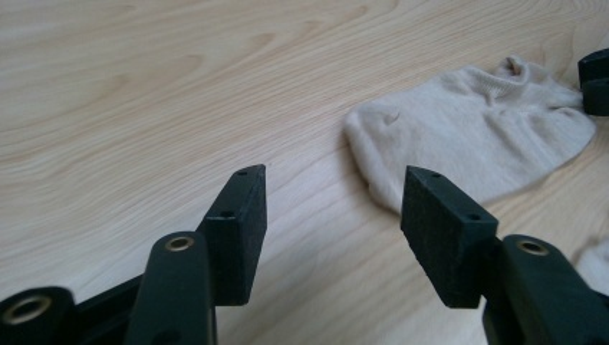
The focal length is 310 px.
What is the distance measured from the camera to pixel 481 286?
0.073 metres

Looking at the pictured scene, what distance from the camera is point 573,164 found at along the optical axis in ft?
0.588

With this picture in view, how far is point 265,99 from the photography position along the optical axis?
173 mm

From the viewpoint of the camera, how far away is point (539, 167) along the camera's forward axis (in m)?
0.175

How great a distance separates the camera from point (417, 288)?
0.131m

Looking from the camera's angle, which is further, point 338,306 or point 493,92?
point 493,92

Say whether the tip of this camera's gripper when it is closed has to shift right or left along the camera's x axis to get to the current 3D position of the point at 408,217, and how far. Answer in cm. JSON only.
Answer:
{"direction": "right", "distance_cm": 2.3}

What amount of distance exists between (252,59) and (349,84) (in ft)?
0.200

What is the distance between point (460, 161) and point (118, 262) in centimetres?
16.9

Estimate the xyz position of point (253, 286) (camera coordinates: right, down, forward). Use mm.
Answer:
(-20, 45, 122)

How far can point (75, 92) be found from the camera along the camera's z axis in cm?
15.8

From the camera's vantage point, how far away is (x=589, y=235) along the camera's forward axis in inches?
6.12

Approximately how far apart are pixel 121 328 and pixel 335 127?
0.435ft

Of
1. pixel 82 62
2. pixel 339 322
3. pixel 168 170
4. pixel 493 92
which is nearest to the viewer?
pixel 339 322

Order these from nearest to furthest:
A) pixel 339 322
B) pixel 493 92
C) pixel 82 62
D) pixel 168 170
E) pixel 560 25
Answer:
pixel 339 322, pixel 168 170, pixel 82 62, pixel 493 92, pixel 560 25

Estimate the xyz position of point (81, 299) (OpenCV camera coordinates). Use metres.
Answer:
(-0.081, 0.046, 0.112)

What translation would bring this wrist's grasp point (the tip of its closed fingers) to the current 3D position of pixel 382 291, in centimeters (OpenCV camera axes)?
(2.3, 4.1, 1.5)

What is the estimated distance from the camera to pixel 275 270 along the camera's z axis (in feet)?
0.416

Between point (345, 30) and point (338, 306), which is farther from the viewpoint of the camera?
point (345, 30)

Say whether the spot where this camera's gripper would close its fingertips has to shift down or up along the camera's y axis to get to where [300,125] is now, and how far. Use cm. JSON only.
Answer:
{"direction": "up", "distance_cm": 3.3}

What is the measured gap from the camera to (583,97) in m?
0.201

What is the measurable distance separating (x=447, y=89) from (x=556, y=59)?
0.109 meters

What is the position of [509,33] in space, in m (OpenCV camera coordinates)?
(0.161, -0.109, 0.243)

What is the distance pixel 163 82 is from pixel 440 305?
0.571 feet

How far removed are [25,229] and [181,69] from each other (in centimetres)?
10.5

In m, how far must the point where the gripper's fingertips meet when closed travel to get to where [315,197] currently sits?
0.033

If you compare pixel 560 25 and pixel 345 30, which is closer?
pixel 345 30
